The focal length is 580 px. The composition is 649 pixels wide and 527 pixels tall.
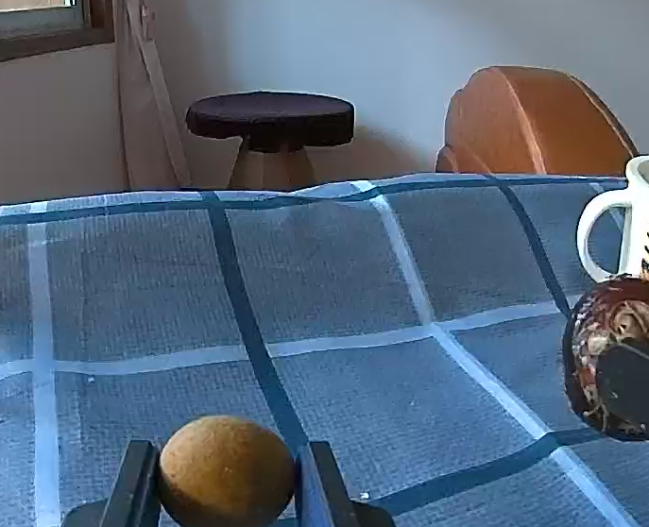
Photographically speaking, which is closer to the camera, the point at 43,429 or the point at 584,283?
the point at 43,429

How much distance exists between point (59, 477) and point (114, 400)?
50 mm

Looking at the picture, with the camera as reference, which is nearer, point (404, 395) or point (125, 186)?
point (404, 395)

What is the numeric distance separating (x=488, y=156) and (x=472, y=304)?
1.261 metres

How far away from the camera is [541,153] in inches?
46.71

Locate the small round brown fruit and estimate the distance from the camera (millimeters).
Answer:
[228, 475], 101 millimeters

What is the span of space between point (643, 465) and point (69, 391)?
0.874ft

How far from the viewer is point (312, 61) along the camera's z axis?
240.3 cm

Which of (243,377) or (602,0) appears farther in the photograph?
(602,0)

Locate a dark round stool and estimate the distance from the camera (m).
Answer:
[270, 121], 1.957 m

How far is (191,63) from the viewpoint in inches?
96.26

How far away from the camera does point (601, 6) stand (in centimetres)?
211.9

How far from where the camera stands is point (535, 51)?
7.385 ft

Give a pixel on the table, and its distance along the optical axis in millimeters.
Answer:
(121, 338), 273 millimeters

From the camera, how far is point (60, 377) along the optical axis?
0.805ft

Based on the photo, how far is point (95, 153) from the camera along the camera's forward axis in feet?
6.950

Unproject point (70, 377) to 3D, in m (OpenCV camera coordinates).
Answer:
(-0.117, 0.052, 0.247)

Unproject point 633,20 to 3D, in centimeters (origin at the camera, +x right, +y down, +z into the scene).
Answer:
(138.4, -105.9, 211.9)

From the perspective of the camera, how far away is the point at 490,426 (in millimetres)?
249

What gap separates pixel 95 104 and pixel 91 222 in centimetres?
201.5
